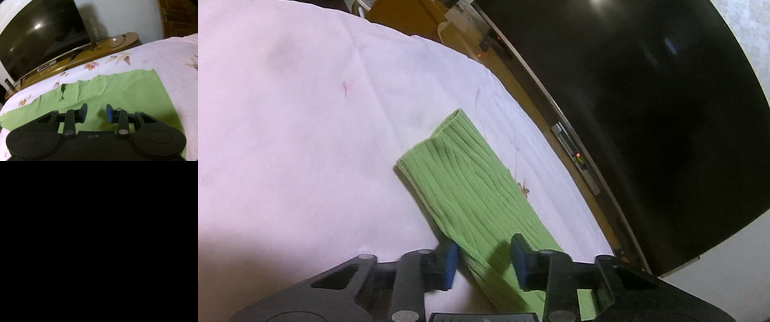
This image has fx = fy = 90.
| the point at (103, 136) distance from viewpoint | 5.3 cm. |
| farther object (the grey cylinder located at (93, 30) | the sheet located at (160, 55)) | The grey cylinder. |
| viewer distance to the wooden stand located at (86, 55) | 73.8 cm. |
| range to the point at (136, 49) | 37.6 cm. |
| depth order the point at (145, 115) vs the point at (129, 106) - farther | The point at (129, 106). |
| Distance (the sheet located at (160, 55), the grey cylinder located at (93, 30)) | 72.9 cm. |
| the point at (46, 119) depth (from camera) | 7.3 cm. |
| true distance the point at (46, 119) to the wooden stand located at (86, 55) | 71.4 cm. |
